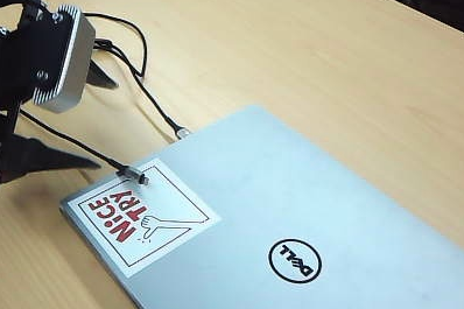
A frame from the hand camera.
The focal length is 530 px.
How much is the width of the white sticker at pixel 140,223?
8.8cm

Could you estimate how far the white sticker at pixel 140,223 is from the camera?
42.0cm

